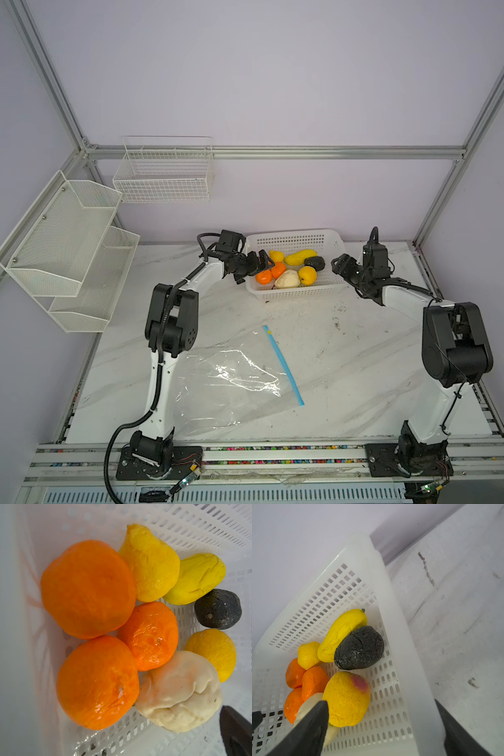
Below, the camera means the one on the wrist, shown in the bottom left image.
Q1. The cream bulb at x=180, y=693, left or right of the fingertips, and how much?
(1) 4 centimetres to the right
(2) 4 centimetres to the left
A1. (1)

Q2. What's the distance to the cream bulb at x=180, y=693 from the camera position?
(1) 15 centimetres
(2) 7 centimetres
A2. (1)

